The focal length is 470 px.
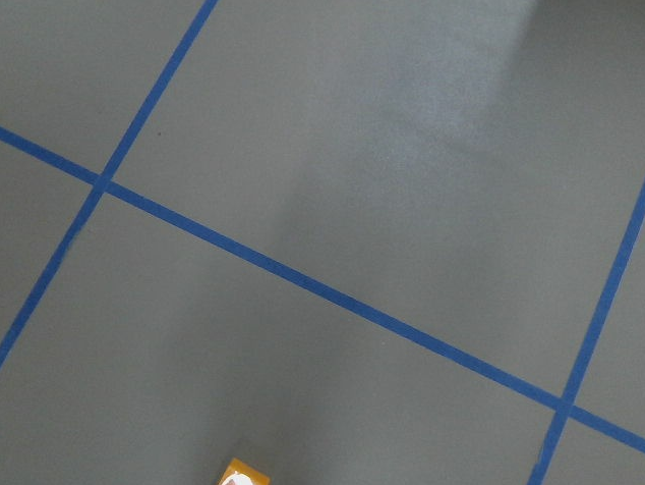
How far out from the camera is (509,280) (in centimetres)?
36.7

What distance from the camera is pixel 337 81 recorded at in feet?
1.291

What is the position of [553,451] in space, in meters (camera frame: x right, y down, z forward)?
(0.171, 0.155, 0.347)

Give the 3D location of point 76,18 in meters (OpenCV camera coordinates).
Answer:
(-0.211, -0.192, 0.403)

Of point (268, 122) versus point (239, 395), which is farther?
point (268, 122)

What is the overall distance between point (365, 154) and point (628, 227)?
0.217 m

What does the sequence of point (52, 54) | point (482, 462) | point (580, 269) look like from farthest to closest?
point (52, 54) > point (580, 269) > point (482, 462)

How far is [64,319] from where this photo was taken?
1.188ft

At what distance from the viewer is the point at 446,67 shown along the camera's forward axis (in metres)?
0.395

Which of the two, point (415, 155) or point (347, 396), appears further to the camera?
point (415, 155)

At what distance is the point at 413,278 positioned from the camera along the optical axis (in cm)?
36.7

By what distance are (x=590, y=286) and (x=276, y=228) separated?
250mm

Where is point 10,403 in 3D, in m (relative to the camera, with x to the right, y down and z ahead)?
(-0.233, 0.121, 0.352)

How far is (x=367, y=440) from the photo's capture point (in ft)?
1.142

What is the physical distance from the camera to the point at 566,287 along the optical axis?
1.200 ft

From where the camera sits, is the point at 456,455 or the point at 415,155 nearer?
the point at 456,455

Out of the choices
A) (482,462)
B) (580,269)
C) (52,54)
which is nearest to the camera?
(482,462)

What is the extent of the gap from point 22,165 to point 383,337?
0.320 metres

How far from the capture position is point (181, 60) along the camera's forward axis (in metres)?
0.397

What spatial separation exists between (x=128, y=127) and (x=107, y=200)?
2.46 inches

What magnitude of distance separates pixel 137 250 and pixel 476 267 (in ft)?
0.874

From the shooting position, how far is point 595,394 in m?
0.353

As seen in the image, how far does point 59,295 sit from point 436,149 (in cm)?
32.0
